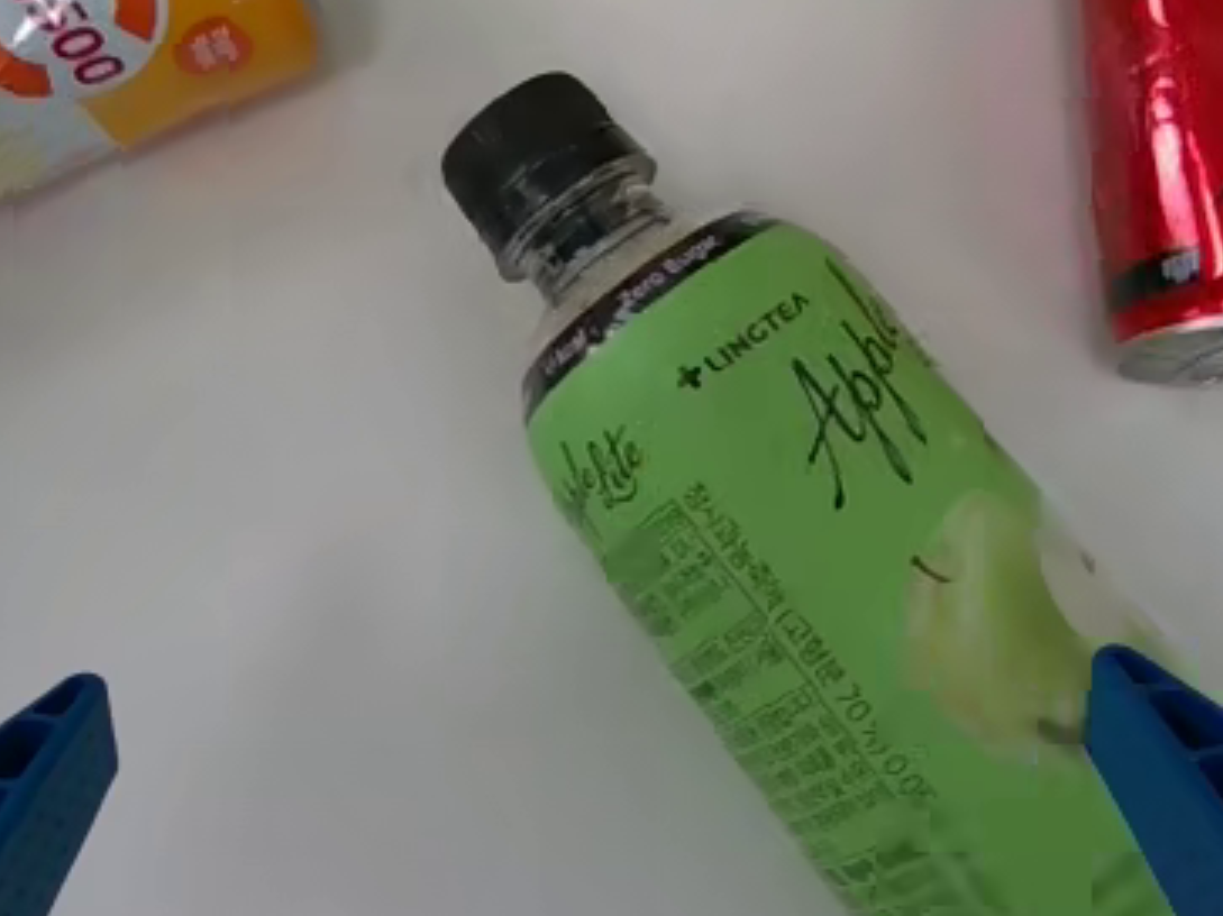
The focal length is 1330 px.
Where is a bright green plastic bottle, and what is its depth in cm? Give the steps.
Location: (884, 624)
Opposite edges: (780, 817), (1104, 586)
Size in pixels = √((1104 - 780)² + (817 - 586)²) = 398 px
True size ≈ 5.8 cm
Depth = focal length × true size / size in pixels = 1330 × 5.8 / 398 = 19.4 cm
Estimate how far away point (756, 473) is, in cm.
18.6
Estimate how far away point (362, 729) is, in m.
0.238
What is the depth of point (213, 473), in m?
0.249
